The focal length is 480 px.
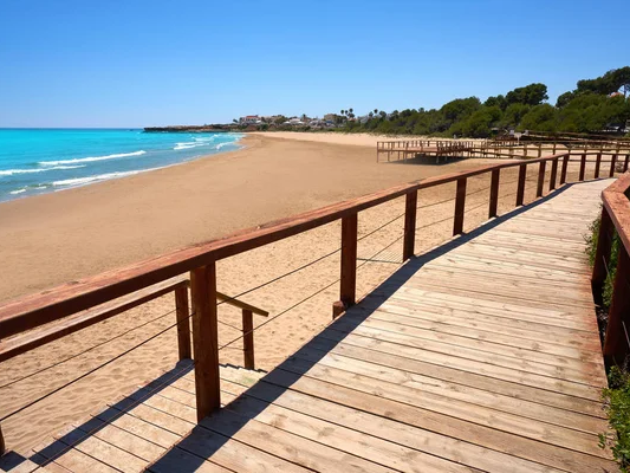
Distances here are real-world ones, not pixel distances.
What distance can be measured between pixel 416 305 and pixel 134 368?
313 cm

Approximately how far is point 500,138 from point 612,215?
3260 centimetres

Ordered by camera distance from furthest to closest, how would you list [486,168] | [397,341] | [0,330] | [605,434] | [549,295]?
[486,168]
[549,295]
[397,341]
[605,434]
[0,330]

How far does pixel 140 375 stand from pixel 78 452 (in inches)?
92.6

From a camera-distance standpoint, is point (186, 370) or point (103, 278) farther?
point (186, 370)

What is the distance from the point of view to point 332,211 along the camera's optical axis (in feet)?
10.7

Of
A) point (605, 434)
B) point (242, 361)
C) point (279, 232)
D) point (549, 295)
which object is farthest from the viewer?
point (242, 361)

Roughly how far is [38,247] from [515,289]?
10.9 metres

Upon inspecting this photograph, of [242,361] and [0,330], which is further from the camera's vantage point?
[242,361]

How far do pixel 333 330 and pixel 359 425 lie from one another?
1.17 m

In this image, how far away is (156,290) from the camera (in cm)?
362

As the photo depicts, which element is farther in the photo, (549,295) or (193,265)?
(549,295)

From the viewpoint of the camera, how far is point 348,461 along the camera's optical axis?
6.68 feet

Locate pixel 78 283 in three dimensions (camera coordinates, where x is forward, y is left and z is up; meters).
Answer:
(1.75, 0.86, -0.17)

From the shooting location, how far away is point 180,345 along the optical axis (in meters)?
3.91

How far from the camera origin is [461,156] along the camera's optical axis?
2888cm

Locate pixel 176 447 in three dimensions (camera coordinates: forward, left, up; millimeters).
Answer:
(2150, 614, -937)

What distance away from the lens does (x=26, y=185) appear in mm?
24009

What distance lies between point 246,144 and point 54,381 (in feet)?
202

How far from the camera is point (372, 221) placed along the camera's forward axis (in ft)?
40.7

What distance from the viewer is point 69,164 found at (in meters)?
36.9

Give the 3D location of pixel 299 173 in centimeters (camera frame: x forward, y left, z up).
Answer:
(2564, 82, 335)

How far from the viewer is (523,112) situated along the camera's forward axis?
5568cm
